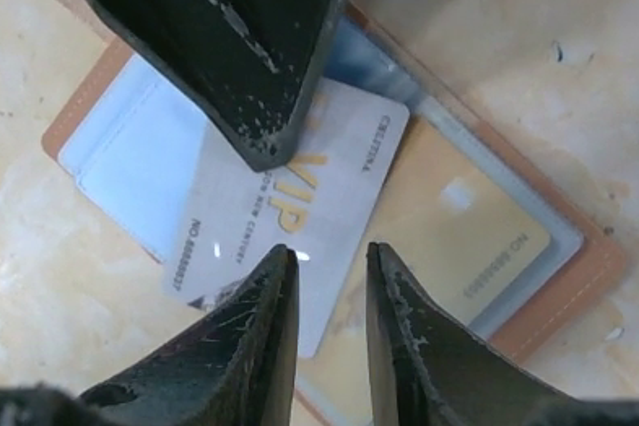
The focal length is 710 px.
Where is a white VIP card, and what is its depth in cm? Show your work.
Position in the image: (299, 207)
Endpoints: (194, 177), (363, 234)
Size in the image = √((363 - 194)² + (234 - 177)²) = 178 px
Actual size ≈ 5.4 cm
Depth = focal length × actual size / size in the image = 710 × 5.4 / 178 = 21.5 cm
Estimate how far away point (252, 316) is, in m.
0.103
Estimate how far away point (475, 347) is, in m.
0.093
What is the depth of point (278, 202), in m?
0.211
